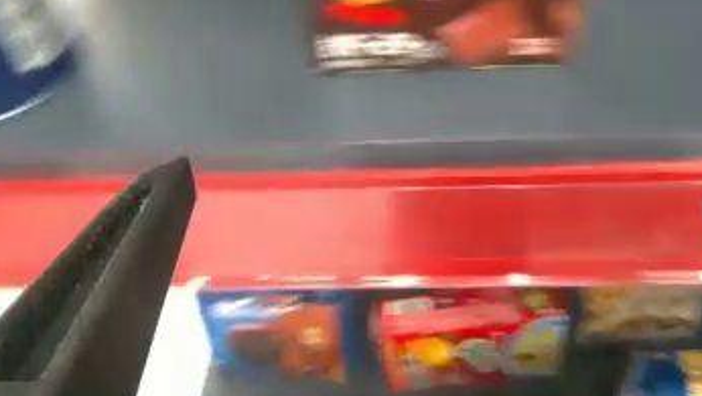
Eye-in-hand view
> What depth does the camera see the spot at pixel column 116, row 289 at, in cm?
Roughly 9.5 centimeters.
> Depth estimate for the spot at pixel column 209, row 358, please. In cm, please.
Approximately 60.6 centimeters.
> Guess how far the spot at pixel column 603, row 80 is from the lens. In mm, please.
The camera is 222 millimeters from the spot at pixel column 603, row 80.
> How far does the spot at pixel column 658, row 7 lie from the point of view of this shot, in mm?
It's 246 millimeters away.
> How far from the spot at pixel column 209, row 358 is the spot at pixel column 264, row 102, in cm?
approx 42.3 centimeters
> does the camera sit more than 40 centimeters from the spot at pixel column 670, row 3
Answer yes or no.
No.
